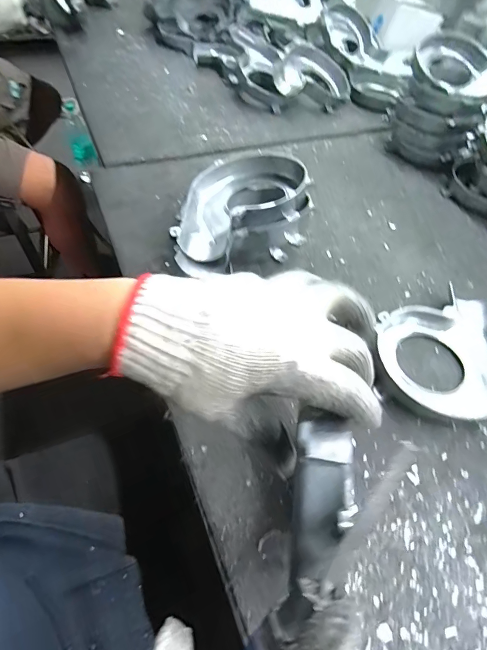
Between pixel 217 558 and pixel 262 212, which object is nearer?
pixel 217 558

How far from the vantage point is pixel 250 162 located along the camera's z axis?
543 mm

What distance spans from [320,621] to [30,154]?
0.925 metres

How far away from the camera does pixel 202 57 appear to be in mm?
869

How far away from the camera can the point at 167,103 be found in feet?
2.505

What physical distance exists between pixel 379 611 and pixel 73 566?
0.286m

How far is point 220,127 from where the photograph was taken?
0.729 m

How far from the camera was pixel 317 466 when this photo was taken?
0.719 ft

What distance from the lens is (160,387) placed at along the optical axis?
0.228 meters

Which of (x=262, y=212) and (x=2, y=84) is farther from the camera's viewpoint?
(x=2, y=84)

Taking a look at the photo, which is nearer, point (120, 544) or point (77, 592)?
point (77, 592)

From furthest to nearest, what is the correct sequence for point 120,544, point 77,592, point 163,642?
1. point 120,544
2. point 77,592
3. point 163,642

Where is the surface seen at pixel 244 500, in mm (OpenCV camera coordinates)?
(1, 156, 339)

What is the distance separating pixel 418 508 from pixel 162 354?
0.934 feet

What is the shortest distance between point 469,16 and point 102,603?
1.088 metres

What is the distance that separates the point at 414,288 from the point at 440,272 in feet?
0.185

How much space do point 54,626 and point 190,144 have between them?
675mm

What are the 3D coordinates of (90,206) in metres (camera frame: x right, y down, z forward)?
(-0.551, -0.428, 1.377)

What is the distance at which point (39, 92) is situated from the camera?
1.131 meters

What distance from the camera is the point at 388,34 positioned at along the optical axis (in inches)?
37.97

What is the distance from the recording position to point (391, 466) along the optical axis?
1.202 feet

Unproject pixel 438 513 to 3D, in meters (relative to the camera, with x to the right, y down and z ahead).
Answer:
(0.176, 0.170, 0.345)

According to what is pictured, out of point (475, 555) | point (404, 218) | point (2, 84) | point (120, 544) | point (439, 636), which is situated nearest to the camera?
point (439, 636)
